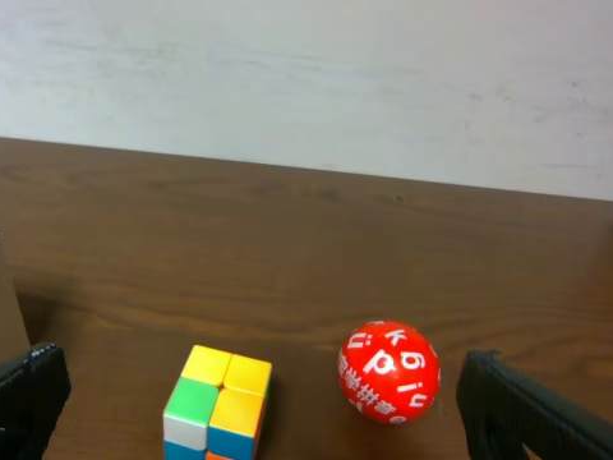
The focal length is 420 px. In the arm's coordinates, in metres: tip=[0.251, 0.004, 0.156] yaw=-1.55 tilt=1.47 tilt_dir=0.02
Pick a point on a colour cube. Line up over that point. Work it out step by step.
Colour cube: at (213, 410)
Spot straight below the gripper: below the picture
Error right in the picture ≈ -0.017 m
Error up in the picture ≈ 0.072 m
Picture right, in the arm's axes = (cos(yaw), sin(yaw)) = (cos(-1.55), sin(-1.55)) = (0.021, -1.000)
Picture up, in the arm's axes = (-sin(yaw), cos(yaw)) = (1.000, 0.021)
Move = error right · picture right + error up · picture up = -0.017 · (0.021, -1.000) + 0.072 · (1.000, 0.021) = (0.072, 0.019) m
New position = tip + move = (0.251, 0.004) + (0.072, 0.019) = (0.323, 0.023) m
Length of the move = √(0.072² + 0.019²) = 0.074 m
Already lined up (within 0.02 m)? 0.074 ≥ 0.02, so no
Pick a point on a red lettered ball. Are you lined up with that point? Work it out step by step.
Red lettered ball: at (390, 372)
Spot straight below the gripper: below the picture
Error right in the picture ≈ 0.082 m
Error up in the picture ≈ 0.102 m
Picture right, in the arm's axes = (cos(yaw), sin(yaw)) = (cos(-1.55), sin(-1.55)) = (0.021, -1.000)
Picture up, in the arm's axes = (-sin(yaw), cos(yaw)) = (1.000, 0.021)
Move = error right · picture right + error up · picture up = 0.082 · (0.021, -1.000) + 0.102 · (1.000, 0.021) = (0.104, -0.080) m
New position = tip + move = (0.251, 0.004) + (0.104, -0.080) = (0.355, -0.076) m
Length of the move = √(0.104² + (-0.080)²) = 0.131 m
Lined up (within 0.02 m)? 0.131 ≥ 0.02, so no
